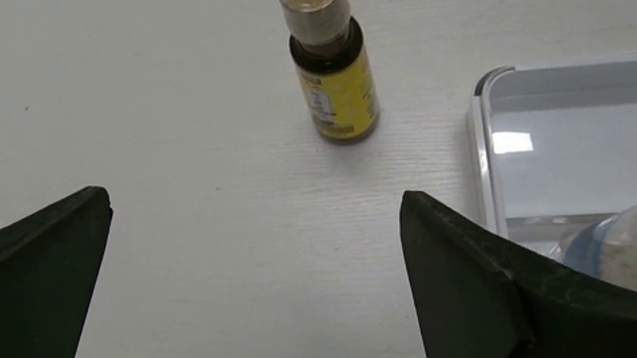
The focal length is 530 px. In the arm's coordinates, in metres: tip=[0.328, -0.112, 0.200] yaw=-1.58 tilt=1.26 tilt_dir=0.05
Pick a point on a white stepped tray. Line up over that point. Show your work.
White stepped tray: at (492, 104)
Spot straight below the gripper: (322, 279)
Gap right in the image ≈ 0.109 m
Gap up in the image ≈ 0.097 m
Image right, in the arm's axes = (cos(yaw), sin(yaw)) = (cos(-1.58), sin(-1.58)) = (-0.009, -1.000)
Image up, in the arm's axes = (-sin(yaw), cos(yaw)) = (1.000, -0.009)
Move = gap right * image right + gap up * image up = 0.109 * (-0.009, -1.000) + 0.097 * (1.000, -0.009) = (0.096, -0.110) m
New position = tip + move = (0.328, -0.112) + (0.096, -0.110) = (0.424, -0.222) m
Distance to move = sqrt(0.096^2 + (-0.110)^2) = 0.146 m
Lined up before the move (within 0.02 m)? 0.146 >= 0.02, so no
